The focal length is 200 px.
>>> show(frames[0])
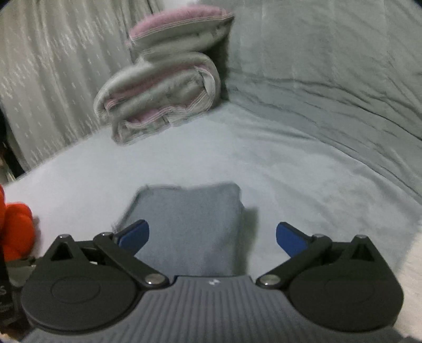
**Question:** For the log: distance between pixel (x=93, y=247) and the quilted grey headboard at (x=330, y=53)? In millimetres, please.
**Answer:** 520

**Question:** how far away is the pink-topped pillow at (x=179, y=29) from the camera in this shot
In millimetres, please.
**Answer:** 590

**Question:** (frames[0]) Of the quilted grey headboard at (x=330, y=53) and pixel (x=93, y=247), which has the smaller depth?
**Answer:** pixel (x=93, y=247)

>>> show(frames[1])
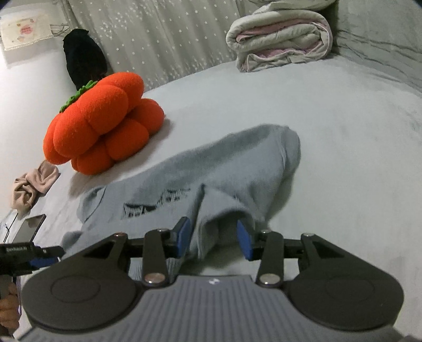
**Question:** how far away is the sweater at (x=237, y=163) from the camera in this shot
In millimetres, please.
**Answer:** 301

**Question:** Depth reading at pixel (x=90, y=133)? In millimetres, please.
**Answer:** 398

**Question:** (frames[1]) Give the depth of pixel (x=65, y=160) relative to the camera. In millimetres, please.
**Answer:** 435

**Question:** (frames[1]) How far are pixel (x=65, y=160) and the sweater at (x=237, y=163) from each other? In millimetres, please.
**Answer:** 472

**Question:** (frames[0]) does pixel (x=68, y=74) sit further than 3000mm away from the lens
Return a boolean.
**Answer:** False

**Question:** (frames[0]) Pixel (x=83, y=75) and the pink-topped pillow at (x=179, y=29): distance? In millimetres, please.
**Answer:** 1590

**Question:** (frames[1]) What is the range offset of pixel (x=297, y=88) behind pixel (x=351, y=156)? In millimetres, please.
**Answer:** 251

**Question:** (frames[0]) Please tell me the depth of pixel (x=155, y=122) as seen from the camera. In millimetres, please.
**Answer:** 725

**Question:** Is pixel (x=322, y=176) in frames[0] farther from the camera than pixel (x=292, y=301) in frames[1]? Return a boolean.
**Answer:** True

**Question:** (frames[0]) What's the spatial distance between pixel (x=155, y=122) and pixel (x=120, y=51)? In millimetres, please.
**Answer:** 1570

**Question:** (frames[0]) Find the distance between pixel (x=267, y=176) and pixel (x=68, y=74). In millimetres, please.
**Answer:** 2157

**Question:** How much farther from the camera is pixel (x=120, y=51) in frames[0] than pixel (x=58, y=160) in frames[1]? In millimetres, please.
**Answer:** 1188

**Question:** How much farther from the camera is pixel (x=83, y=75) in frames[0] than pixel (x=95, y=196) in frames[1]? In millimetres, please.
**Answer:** 1143

